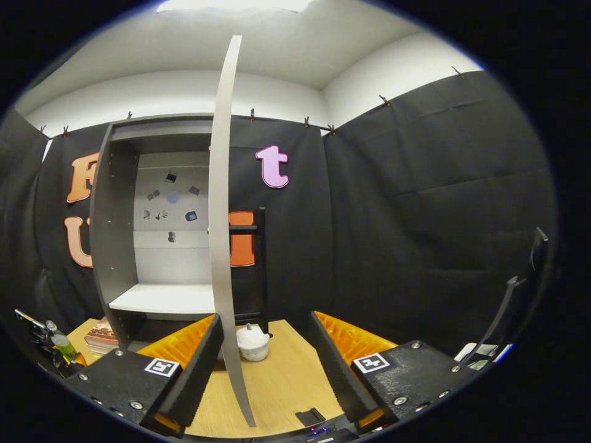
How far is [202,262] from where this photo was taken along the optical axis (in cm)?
58.0

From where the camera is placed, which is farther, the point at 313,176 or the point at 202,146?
the point at 313,176

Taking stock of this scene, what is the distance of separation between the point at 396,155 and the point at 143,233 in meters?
1.060

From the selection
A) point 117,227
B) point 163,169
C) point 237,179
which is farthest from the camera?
point 237,179

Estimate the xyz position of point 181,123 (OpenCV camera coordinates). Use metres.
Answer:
(-0.285, -0.302, 0.398)

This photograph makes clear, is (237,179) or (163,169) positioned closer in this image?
(163,169)

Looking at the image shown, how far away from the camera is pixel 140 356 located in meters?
0.049

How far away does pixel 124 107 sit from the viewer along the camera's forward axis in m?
0.618

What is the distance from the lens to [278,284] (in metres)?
0.799

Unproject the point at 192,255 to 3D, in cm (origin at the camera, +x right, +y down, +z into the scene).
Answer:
(-33.1, 12.4, 56.9)

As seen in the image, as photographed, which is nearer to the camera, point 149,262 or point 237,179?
point 149,262

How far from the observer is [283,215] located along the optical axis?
841 millimetres

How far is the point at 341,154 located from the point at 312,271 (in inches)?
28.28

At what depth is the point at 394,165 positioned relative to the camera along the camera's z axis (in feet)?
2.553

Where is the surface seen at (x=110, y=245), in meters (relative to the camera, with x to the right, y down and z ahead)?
(-0.483, 0.072, 0.347)

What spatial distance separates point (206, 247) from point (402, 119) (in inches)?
41.15

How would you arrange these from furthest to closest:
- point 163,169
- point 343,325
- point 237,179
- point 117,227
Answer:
point 237,179
point 163,169
point 117,227
point 343,325

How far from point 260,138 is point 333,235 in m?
0.650

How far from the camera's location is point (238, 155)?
30.40 inches

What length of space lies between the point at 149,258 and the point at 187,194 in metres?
0.277

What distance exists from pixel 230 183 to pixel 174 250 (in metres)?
0.373

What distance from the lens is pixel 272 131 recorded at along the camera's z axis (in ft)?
2.841

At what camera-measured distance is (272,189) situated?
83.2 centimetres
